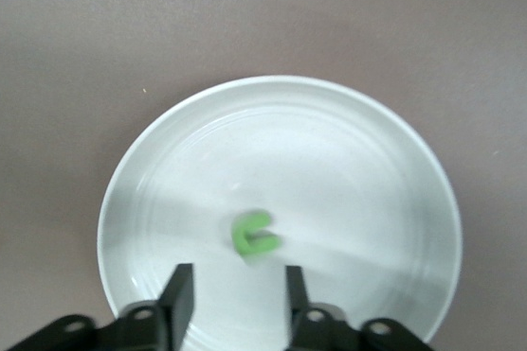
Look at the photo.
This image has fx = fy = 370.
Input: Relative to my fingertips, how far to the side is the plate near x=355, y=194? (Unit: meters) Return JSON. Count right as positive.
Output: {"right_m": 0.064}
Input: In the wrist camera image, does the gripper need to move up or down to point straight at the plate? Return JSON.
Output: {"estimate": "up"}
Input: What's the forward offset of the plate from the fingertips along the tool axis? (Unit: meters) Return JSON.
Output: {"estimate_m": 0.052}
